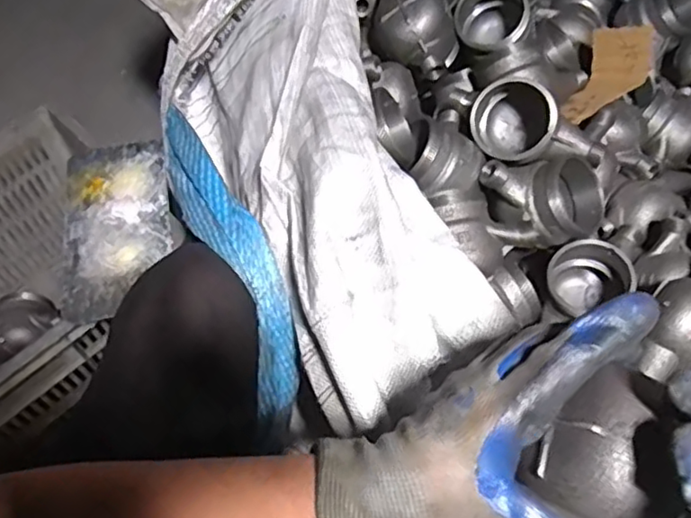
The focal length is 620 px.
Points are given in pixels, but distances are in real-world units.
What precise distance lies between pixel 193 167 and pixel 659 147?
1.820 feet

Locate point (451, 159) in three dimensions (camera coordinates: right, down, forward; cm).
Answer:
(9.8, -9.3, 58.4)

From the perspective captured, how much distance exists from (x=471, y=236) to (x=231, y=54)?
289 millimetres

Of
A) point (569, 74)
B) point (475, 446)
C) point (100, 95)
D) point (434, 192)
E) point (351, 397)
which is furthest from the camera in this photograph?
point (100, 95)

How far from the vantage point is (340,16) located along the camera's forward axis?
0.57m

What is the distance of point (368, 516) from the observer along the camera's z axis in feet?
0.92

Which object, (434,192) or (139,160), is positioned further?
(139,160)

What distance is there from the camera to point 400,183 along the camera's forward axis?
1.554 ft

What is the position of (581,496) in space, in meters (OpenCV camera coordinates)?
(0.103, 0.104, 0.278)

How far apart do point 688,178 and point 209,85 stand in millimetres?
582

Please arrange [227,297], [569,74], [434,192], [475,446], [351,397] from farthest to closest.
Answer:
1. [569,74]
2. [434,192]
3. [227,297]
4. [351,397]
5. [475,446]

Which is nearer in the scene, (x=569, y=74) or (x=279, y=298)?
(x=279, y=298)

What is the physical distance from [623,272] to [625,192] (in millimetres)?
129

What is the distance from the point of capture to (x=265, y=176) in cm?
47.7

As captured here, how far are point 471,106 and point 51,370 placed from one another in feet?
1.70

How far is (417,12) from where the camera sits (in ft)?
2.10

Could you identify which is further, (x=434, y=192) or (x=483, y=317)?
(x=434, y=192)

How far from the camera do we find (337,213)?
433 mm

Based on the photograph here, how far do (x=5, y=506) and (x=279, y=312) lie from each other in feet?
0.76

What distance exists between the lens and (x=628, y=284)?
0.60 meters

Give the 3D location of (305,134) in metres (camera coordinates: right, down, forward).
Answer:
(-0.032, -0.099, 0.492)

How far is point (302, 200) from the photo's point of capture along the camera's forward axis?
0.46 meters

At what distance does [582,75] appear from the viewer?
723 mm
